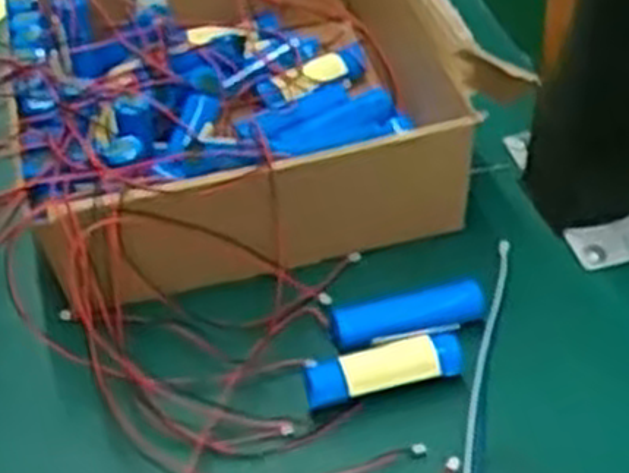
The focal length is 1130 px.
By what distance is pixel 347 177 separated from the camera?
511 mm

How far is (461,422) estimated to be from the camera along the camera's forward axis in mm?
478

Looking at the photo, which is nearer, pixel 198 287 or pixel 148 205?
pixel 148 205

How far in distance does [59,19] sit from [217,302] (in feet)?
0.602

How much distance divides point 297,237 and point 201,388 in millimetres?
87

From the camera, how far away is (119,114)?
527mm

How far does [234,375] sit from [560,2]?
0.706 ft

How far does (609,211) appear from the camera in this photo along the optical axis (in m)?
0.560

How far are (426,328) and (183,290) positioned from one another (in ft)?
0.379

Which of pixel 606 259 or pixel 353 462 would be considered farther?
pixel 606 259

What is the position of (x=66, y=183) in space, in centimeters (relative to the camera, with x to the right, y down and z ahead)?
(-10.8, -2.3, 48.3)

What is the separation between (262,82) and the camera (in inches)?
24.06

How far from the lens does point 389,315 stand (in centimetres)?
50.8

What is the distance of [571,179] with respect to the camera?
55.5cm

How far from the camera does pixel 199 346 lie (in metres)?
0.505

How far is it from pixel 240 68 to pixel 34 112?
12.9cm

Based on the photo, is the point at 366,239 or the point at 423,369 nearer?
the point at 423,369

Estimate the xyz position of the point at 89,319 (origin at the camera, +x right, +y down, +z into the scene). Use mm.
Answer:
(-96, 36, 476)

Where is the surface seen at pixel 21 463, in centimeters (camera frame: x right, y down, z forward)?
(-13.0, 10.1, 49.2)

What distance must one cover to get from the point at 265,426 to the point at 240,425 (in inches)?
0.42

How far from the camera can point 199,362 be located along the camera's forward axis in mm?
500
